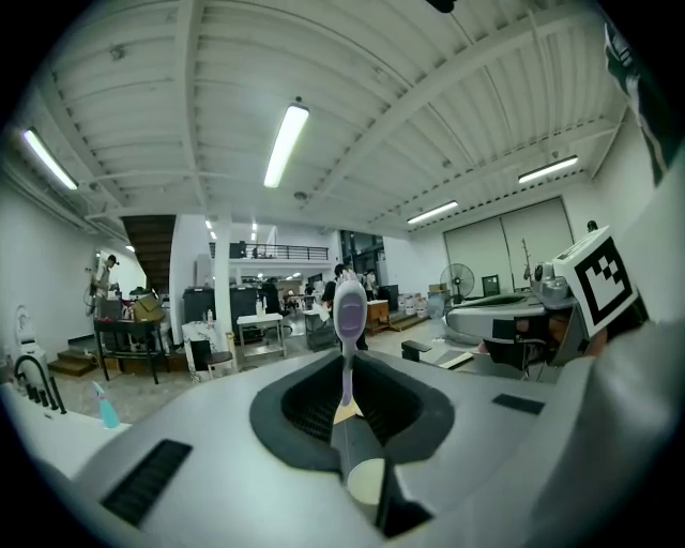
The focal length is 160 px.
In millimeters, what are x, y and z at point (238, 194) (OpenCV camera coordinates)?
(-1831, -1336, 2324)

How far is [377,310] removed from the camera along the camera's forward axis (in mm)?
3672

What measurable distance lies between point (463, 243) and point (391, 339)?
3.593m

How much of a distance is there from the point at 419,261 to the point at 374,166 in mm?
3621

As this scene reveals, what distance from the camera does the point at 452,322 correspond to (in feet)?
0.513

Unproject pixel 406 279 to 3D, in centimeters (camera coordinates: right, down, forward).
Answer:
(204.7, 27.0, 516.9)

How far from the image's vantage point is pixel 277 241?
5.255 metres

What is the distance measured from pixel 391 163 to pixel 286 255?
4484 mm

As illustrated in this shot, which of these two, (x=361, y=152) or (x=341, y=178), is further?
(x=341, y=178)

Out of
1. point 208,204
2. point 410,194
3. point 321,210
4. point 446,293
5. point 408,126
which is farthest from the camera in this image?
point 446,293

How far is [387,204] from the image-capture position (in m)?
3.382

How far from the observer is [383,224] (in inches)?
172.41

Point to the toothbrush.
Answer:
(348,310)

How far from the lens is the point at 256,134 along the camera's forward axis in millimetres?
1332

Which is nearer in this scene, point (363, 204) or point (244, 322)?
point (244, 322)

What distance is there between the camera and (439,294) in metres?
4.058

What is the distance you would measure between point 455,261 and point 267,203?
5.221 m

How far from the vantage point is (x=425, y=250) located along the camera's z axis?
4.784 metres
